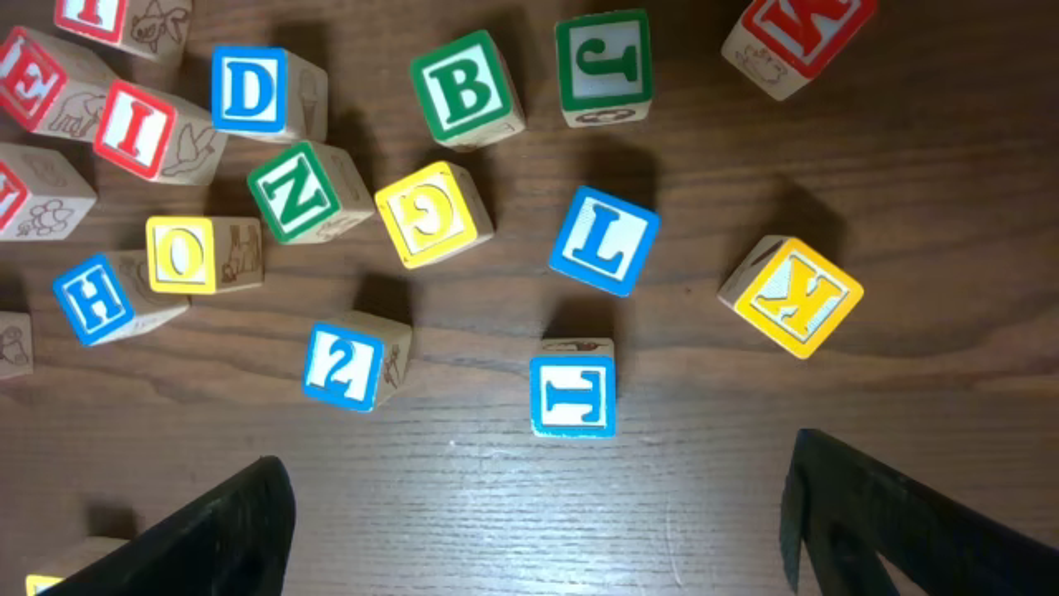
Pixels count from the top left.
Input: Which way do you tap the yellow cube seen at (x=432, y=207), right or left in this view, to close the gap between it and the blue-lettered cube seen at (x=608, y=234)?
Output: Right
Input: Going straight to the blue-lettered cube seen at (x=608, y=234) from the yellow cube seen at (x=432, y=207), does the wrist move toward the image's left or right side?
Output: Right
